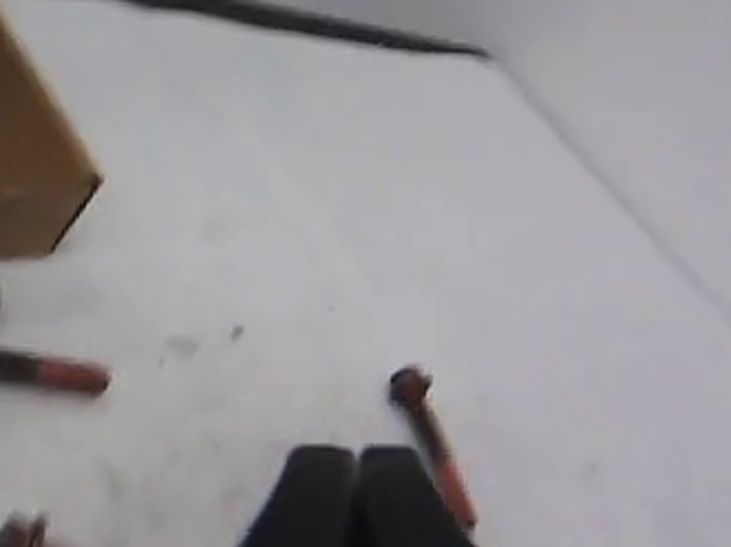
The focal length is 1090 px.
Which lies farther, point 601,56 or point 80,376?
point 601,56

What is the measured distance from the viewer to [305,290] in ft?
1.709

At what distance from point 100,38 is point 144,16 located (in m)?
0.059

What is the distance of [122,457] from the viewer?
379 mm

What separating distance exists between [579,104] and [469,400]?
430mm

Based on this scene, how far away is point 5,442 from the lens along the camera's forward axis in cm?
35.6

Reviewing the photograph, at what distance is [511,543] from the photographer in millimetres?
470

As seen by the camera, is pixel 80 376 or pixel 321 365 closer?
pixel 80 376

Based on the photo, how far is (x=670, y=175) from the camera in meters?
0.848

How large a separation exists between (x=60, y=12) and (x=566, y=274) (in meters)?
0.352

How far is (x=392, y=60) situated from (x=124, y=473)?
1.660 ft

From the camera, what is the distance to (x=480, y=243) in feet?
2.200

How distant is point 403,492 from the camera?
0.342 feet

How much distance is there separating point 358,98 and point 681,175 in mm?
275

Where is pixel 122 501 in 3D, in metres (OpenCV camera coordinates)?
(-0.081, 0.076, 0.366)

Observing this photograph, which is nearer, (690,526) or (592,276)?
(690,526)

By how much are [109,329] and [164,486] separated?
7.2cm

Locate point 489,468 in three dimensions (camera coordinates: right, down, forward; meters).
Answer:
(0.056, 0.089, 0.501)

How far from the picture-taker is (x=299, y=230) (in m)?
0.557

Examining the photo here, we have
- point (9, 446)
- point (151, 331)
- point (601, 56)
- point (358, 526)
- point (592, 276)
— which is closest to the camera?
point (358, 526)

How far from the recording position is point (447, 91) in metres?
0.837

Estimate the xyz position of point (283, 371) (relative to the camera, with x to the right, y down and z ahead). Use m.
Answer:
(-0.035, 0.042, 0.466)

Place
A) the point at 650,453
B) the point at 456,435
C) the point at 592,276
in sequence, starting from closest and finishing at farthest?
the point at 456,435
the point at 650,453
the point at 592,276
